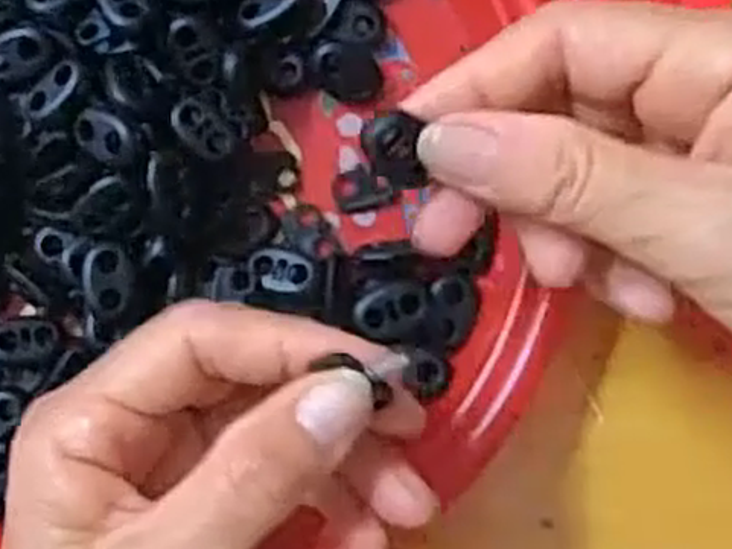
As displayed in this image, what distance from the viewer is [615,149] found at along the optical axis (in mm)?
230

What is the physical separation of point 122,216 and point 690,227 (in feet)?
0.457

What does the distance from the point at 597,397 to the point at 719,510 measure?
4.2 centimetres

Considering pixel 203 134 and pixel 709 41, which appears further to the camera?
pixel 203 134

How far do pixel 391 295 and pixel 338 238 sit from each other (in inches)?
0.94

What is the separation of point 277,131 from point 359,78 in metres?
0.028

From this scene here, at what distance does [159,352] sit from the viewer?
24.1 cm

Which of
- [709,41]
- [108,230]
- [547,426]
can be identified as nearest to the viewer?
[709,41]

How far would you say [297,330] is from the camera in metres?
0.245

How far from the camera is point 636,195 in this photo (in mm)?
227

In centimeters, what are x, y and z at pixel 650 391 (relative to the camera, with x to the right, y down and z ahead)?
(7.5, 3.1, 32.8)

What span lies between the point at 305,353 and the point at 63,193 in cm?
9.2

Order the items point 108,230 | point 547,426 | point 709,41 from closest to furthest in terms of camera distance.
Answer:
point 709,41
point 108,230
point 547,426

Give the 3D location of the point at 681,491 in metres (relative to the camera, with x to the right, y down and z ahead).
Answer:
(0.083, 0.058, 0.329)

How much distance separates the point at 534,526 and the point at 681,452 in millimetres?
44

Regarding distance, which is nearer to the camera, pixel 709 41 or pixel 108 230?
pixel 709 41

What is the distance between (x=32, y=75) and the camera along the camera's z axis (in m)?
0.287

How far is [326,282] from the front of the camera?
1.003 feet

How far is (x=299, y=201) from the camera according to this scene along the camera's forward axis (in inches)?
12.52

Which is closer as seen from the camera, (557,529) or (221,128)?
(221,128)

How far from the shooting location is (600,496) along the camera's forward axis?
33.1cm

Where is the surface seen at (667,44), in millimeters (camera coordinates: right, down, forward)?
(58, -46, 231)

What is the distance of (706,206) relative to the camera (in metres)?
0.224
